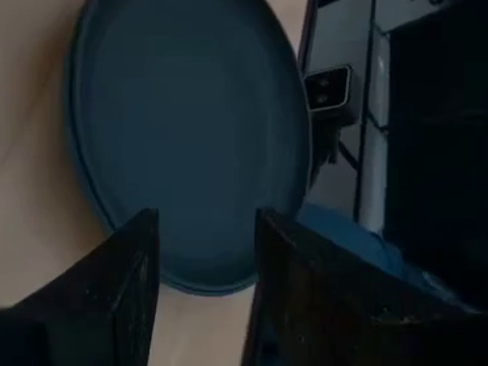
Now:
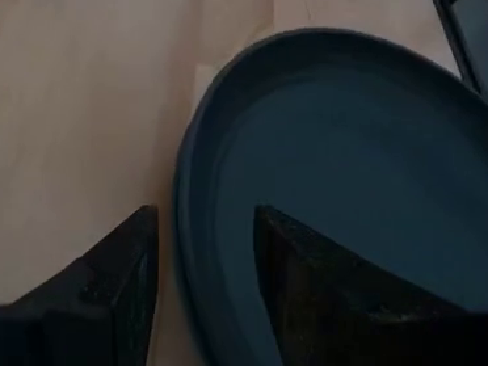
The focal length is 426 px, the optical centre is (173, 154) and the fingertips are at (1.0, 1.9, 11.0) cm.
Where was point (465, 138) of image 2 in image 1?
[273, 83]
